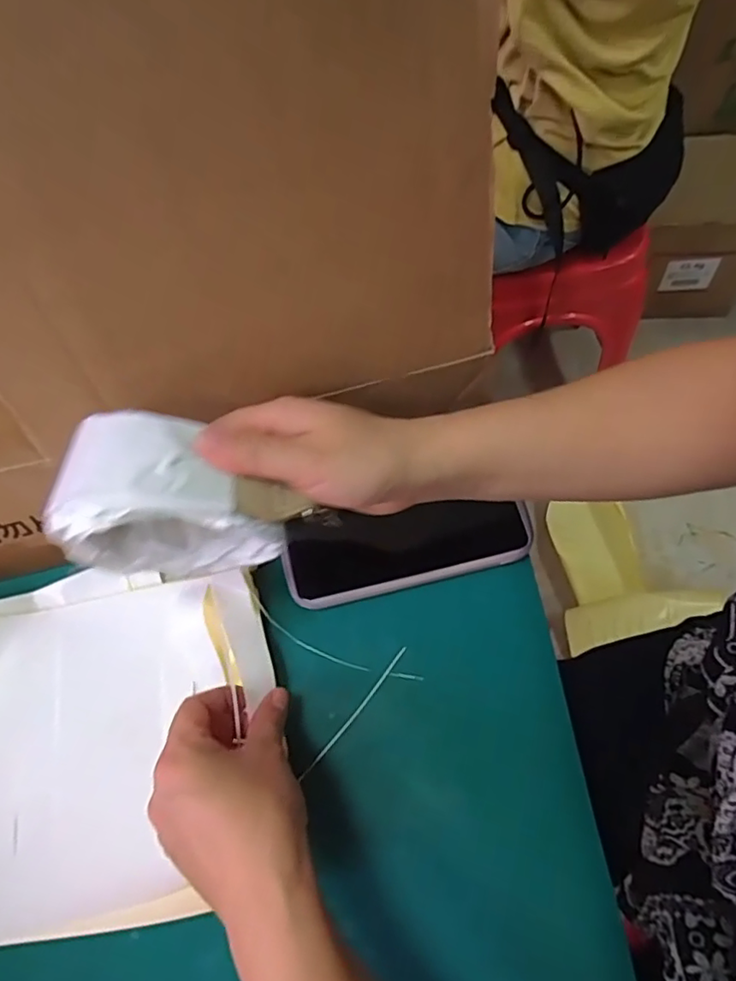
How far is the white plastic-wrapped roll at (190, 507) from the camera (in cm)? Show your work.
Opposite edges: (62, 461), (311, 510)
Physical size ≈ 12.8 cm
Size in the image = √((311 - 62)² + (510 - 461)²) = 254 px
Focal length ≈ 590 px
Distance from the camera = focal length · physical size / size in the image = 590 · 12.8 / 254 = 29.7 cm
